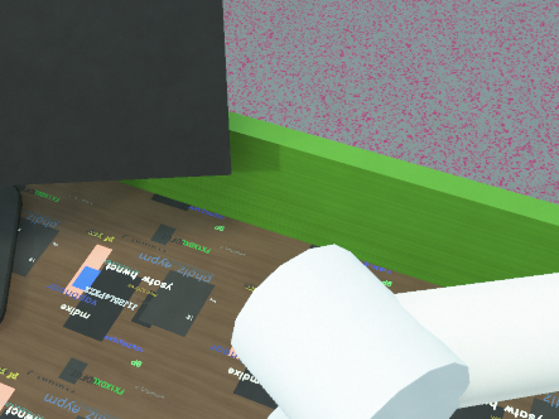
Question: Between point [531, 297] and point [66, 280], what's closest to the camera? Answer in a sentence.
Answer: Between point [531, 297] and point [66, 280], the one closer to the camera is point [531, 297].

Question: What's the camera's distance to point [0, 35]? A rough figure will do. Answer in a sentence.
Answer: From where the picture was taken, point [0, 35] is about 66 cm away.

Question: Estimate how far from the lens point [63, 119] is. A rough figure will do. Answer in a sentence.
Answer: From the look of it, point [63, 119] is 72 cm from the camera.

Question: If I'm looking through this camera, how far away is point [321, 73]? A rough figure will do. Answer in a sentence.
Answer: Seen from the camera, point [321, 73] lies at a depth of 212 cm.

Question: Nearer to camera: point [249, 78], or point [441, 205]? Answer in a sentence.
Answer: Of point [249, 78] and point [441, 205], the shallower in depth is point [441, 205].

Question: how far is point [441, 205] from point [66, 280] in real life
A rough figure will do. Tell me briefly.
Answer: The straight-line distance between point [66, 280] and point [441, 205] is 31 cm.

